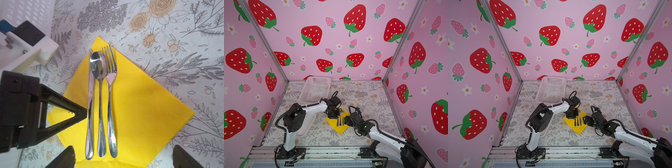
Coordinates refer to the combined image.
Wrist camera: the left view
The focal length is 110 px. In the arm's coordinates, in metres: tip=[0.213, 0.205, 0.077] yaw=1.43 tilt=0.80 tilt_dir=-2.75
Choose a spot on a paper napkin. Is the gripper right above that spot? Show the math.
Paper napkin: at (147, 113)
Going straight down, the gripper lands at: (144, 138)
Offset right in the picture ~ 0.006 m
Offset up in the picture ~ 0.031 m
Picture right, in the arm's axes = (cos(yaw), sin(yaw)) = (cos(1.43), sin(1.43)) = (0.140, 0.990)
Picture up, in the arm's axes = (-sin(yaw), cos(yaw)) = (-0.990, 0.140)
Move = offset right * picture right + offset up * picture up = 0.006 * (0.140, 0.990) + 0.031 * (-0.990, 0.140) = (-0.030, 0.010) m
Goal = tip + move = (0.213, 0.205) + (-0.030, 0.010) = (0.183, 0.215) m
Distance to move = sqrt((-0.030)**2 + 0.010**2) = 0.032 m
Lined up (within 0.02 m)? 0.032 >= 0.02, so no
